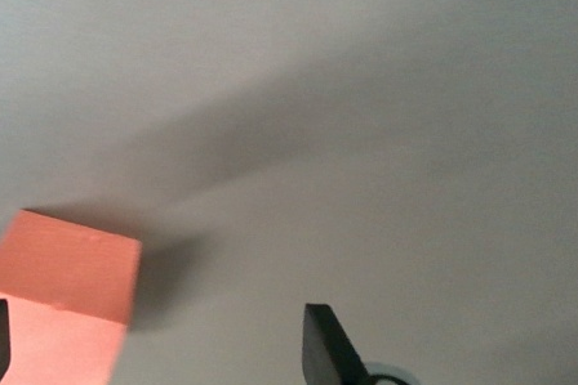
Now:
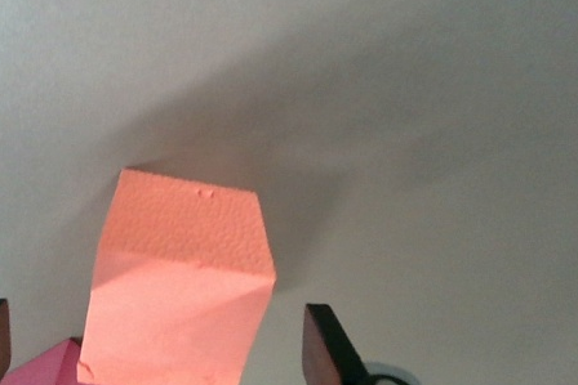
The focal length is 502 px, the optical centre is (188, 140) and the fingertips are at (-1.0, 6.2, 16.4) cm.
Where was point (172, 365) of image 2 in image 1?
out of view
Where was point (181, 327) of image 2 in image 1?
[43, 361]
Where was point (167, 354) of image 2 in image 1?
[31, 383]
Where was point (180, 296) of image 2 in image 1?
[43, 334]
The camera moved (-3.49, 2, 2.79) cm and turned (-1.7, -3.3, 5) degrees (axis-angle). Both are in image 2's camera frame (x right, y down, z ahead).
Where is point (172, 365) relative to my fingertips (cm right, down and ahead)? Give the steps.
Same point in image 1: out of view, so can't triangulate
Depth ≈ 17.8 cm
Right of the camera = (x − centre x) × depth ÷ focal length = (172 − 188) × 17.8 ÷ 502 = -0.6 cm
Down from the camera = (y − centre y) × depth ÷ focal length = (365 − 140) × 17.8 ÷ 502 = 8.0 cm
Offset = (right, down, depth) − fingertips = (-0.6, 8.0, 17.8) − (-1.0, 6.2, 16.4) = (0.4, 1.8, 1.4) cm
Is that point where the fingertips would close? no
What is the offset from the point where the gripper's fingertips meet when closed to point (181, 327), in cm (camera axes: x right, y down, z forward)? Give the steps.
Same point in image 1: (43, 361)
Lens distortion: small
Without the rotation = (43, 361) rotated by (1.7, 3.3, -5) degrees = (94, 351)
Shift in x = 94 − 181 = -87 px
Pixels from centre = 94 − 188 = -94 px
Depth = (focal length × move right − pixels from centre × move ahead) ÷ shift = (502 × (-3.49) − (-94) × 2.79) ÷ (-87) = (-1751.98 − (-262.26)) ÷ (-87) = -1489.72 ÷ (-87) = 17.1 cm
Right of the camera = (x − centre x) × depth ÷ focal length = (181 − 188) × 17.1 ÷ 502 = -0.2 cm
Down from the camera = (y − centre y) × depth ÷ focal length = (327 − 140) × 17.1 ÷ 502 = 6.4 cm
Offset = (right, down, depth) − fingertips = (-0.2, 6.4, 17.1) − (-1.0, 6.2, 16.4) = (0.8, 0.2, 0.7) cm
Is that point where the fingertips would close? maybe
